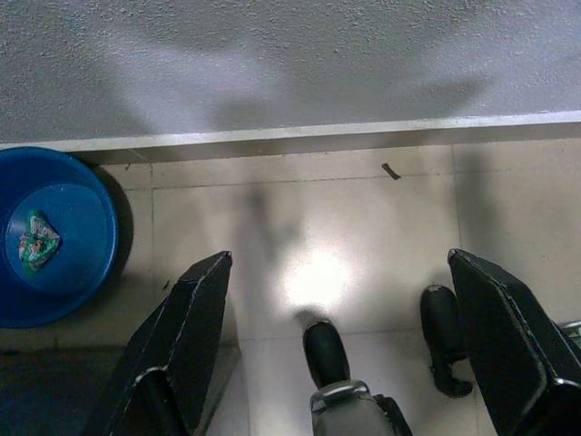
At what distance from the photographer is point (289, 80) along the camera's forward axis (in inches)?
17.29

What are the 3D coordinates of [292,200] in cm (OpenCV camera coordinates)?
(0.1, -3.2, 71.0)

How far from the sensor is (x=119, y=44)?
34.5cm

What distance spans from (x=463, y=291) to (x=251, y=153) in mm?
622

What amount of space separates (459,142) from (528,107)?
0.495 ft

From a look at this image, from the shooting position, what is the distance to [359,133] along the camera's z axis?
61.0 cm

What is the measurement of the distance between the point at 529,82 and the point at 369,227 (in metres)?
0.341

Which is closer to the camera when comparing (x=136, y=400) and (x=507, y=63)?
(x=136, y=400)

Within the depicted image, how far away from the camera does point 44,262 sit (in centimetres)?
67.7

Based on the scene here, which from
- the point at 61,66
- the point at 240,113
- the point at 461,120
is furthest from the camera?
the point at 461,120

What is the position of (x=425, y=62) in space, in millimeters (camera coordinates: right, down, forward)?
(151, -175, 414)

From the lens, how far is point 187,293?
0.083 m

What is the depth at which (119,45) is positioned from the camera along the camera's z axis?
1.145 feet

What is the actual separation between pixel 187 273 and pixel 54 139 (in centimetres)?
63.1

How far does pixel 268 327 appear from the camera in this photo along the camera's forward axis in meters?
0.685

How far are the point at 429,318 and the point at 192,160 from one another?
0.534 metres

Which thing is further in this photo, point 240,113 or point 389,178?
point 389,178

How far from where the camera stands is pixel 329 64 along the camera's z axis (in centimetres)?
40.5

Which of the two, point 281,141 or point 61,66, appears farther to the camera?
point 281,141

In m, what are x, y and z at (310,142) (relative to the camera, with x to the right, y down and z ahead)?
(0.033, -0.130, 0.641)

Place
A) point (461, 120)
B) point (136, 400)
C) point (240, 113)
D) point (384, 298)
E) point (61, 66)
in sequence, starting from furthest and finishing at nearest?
point (384, 298)
point (461, 120)
point (240, 113)
point (61, 66)
point (136, 400)

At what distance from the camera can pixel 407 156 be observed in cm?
71.7
